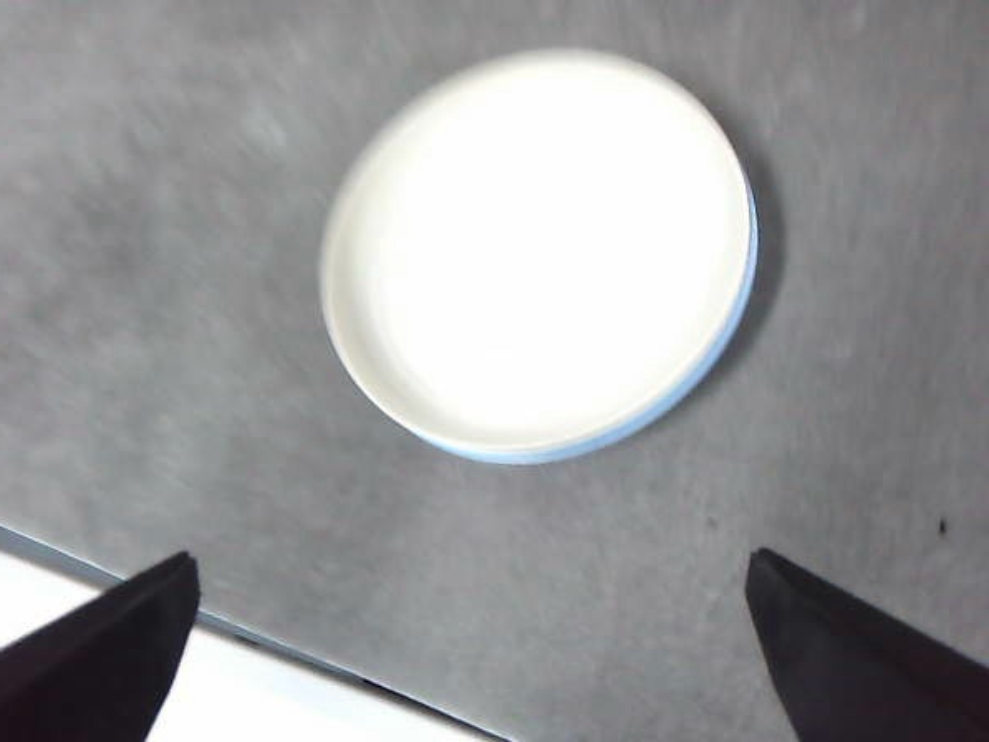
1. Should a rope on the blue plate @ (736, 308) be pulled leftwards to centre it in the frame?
yes
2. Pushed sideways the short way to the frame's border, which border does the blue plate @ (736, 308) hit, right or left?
right
